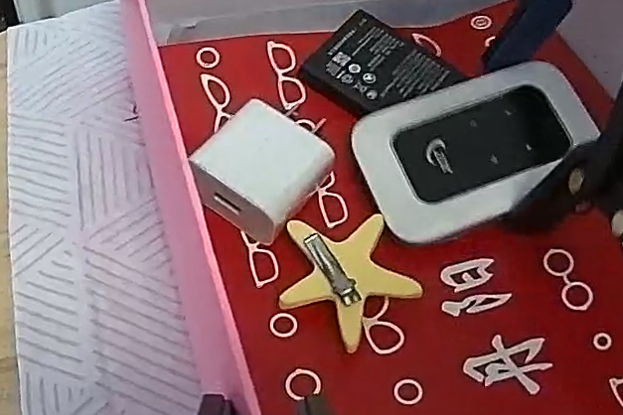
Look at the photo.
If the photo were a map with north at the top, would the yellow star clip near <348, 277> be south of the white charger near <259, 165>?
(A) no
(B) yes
(B) yes

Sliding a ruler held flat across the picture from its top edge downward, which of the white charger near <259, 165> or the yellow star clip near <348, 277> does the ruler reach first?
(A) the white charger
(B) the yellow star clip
(A) the white charger

